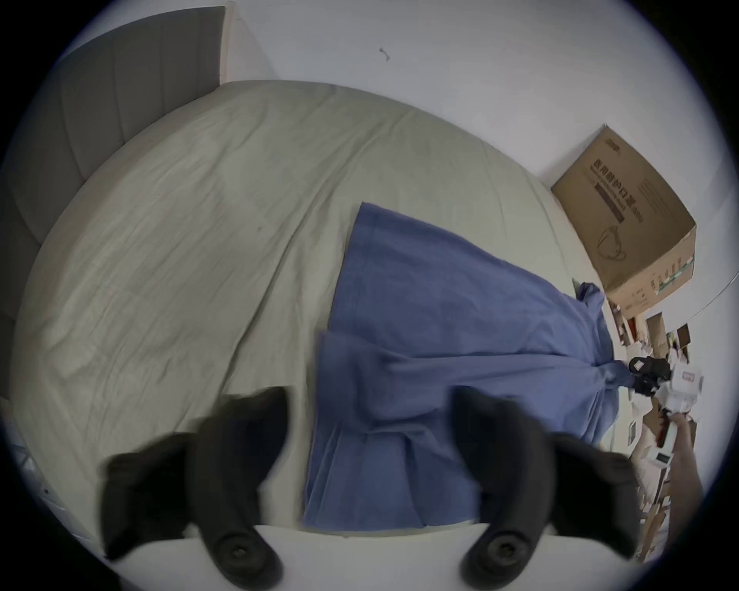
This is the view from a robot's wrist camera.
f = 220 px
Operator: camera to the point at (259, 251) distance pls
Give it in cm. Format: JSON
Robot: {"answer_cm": 17.5}
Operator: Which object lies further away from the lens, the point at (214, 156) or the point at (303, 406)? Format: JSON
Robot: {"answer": "point at (214, 156)"}
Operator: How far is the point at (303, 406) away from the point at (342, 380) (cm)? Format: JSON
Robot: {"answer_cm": 3.4}
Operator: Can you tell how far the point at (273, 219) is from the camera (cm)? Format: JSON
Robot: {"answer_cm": 19.4}
